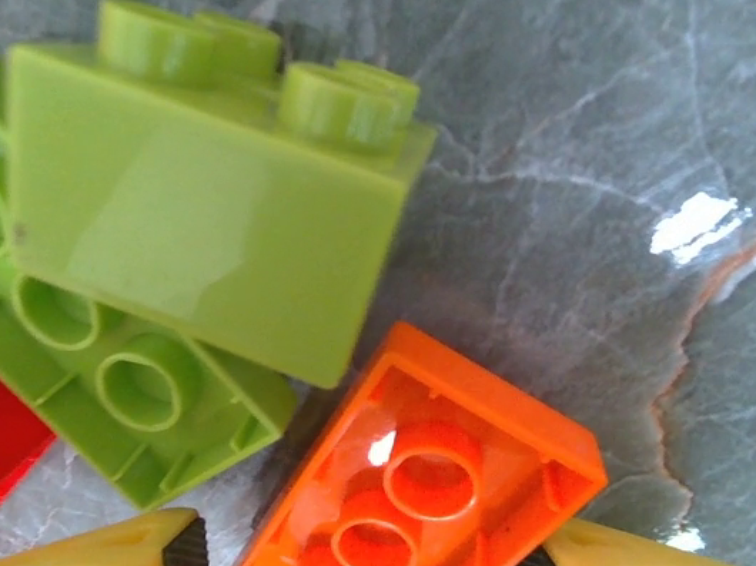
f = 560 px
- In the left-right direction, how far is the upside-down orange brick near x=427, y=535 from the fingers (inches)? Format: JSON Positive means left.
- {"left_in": -0.4}
